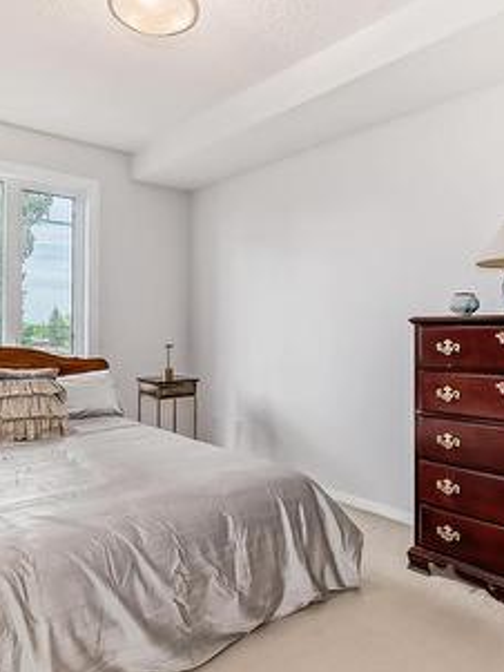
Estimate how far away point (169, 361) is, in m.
4.754
